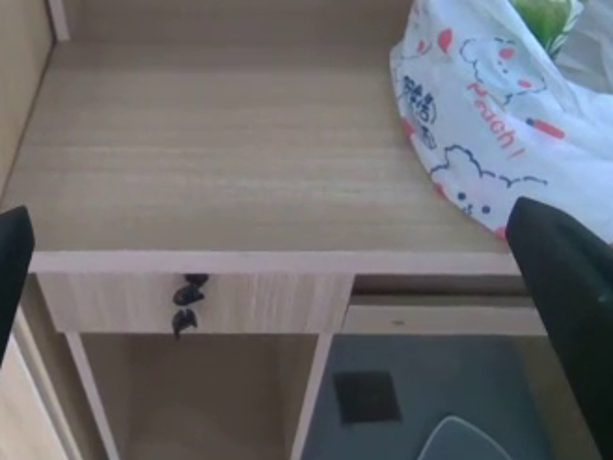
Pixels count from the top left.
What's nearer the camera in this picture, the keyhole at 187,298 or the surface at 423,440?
The keyhole at 187,298, by the look of it.
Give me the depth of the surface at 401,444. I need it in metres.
That's 1.026 m.
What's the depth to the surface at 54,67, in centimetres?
It's roughly 59.4 cm from the lens.
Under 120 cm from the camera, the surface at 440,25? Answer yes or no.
Yes.
